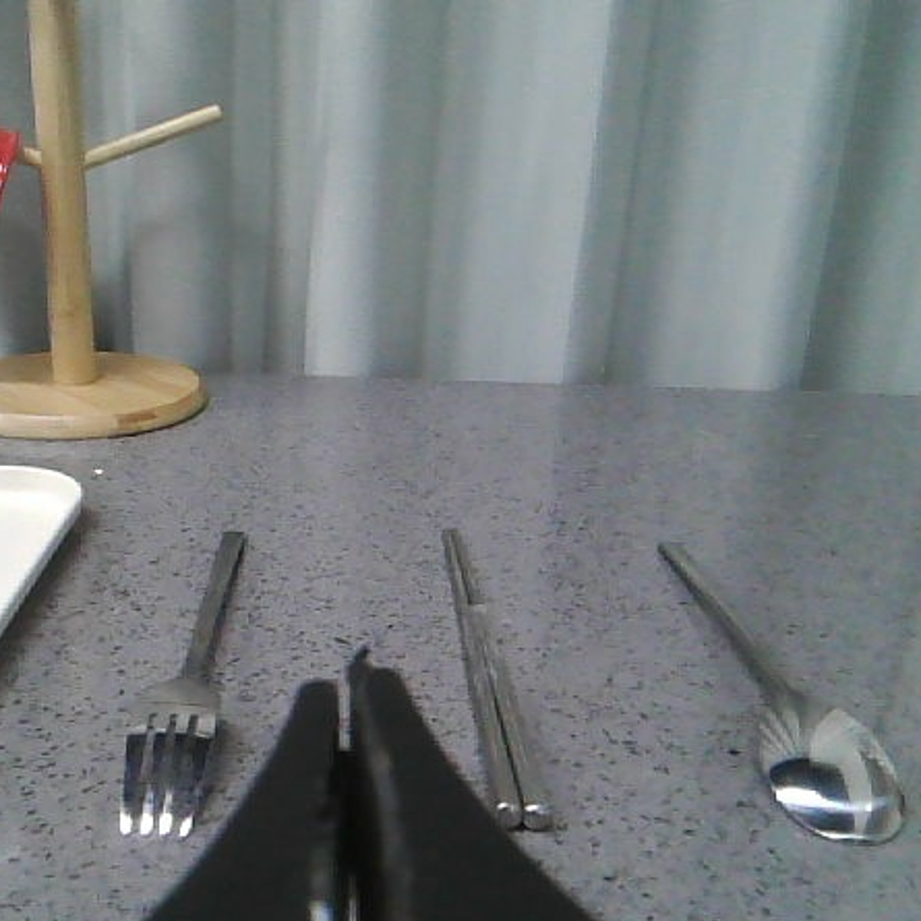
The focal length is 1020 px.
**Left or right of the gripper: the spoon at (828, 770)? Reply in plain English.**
Aligning the TCP with the spoon at (828, 770) requires a shift to the right.

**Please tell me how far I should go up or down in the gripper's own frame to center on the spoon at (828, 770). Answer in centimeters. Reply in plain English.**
For the arm to point straight at the spoon at (828, 770), its up/down shift in the tool frame is 10.8 centimeters down.

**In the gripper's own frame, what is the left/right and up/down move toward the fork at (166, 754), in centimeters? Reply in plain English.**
Aligning the claw with the fork at (166, 754) in the gripper frame takes 4.9 centimeters left and 9.9 centimeters down.

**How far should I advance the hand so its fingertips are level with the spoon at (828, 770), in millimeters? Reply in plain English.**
For the fingertips to be even with the spoon at (828, 770), the arm must advance 143 millimeters.

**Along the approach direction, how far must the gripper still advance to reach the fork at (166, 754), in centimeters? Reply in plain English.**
Along where the gripper points, the separation between its tips and the fork at (166, 754) is 13.6 centimeters.

